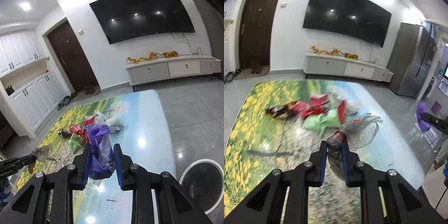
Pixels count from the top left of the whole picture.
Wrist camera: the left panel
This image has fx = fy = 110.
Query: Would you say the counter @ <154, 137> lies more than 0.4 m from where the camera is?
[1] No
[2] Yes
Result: 1
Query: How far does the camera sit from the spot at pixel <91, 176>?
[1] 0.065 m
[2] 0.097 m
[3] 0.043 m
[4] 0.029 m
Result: 2
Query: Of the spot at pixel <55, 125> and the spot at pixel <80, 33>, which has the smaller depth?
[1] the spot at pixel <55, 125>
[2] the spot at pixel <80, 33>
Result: 1
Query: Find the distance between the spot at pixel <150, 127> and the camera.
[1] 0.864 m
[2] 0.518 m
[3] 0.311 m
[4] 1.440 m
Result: 3
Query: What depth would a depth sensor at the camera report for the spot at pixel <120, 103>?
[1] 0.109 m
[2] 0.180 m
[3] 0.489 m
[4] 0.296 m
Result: 3
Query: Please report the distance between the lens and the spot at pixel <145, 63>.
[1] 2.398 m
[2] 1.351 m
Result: 2
